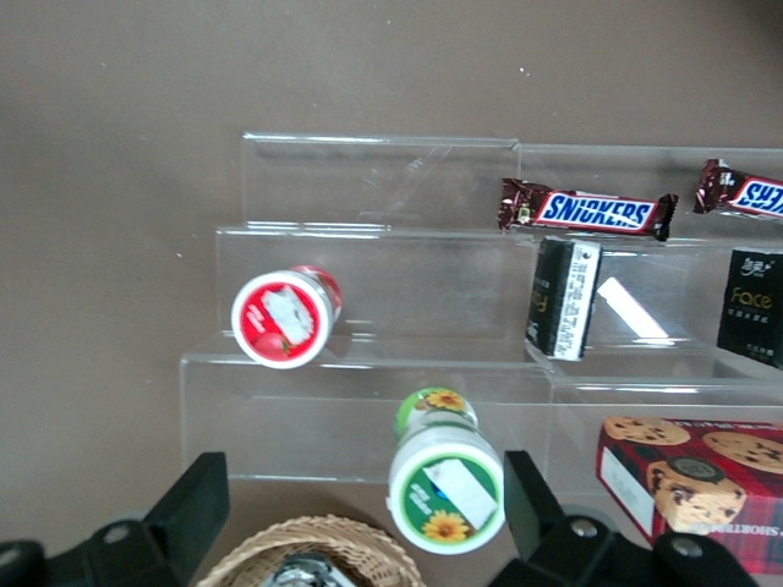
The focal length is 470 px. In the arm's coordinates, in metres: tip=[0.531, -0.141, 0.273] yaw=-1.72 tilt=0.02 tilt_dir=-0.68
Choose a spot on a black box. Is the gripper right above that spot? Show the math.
Black box: at (754, 303)
Spot straight below the gripper: (384, 319)
Gap right in the picture ≈ 0.251 m
Gap up in the picture ≈ 0.024 m
Picture right, in the arm's axes = (cos(yaw), sin(yaw)) = (cos(-1.72), sin(-1.72)) = (-0.149, -0.989)
Picture up, in the arm's axes = (-sin(yaw), cos(yaw)) = (0.989, -0.149)
Move = gap right · picture right + gap up · picture up = 0.251 · (-0.149, -0.989) + 0.024 · (0.989, -0.149) = (-0.014, -0.252) m
Goal = tip + move = (0.531, -0.141) + (-0.014, -0.252) = (0.517, -0.393) m
Length of the move = √((-0.014)² + (-0.252)²) = 0.252 m
Lined up (within 0.02 m)? 0.252 ≥ 0.02, so no
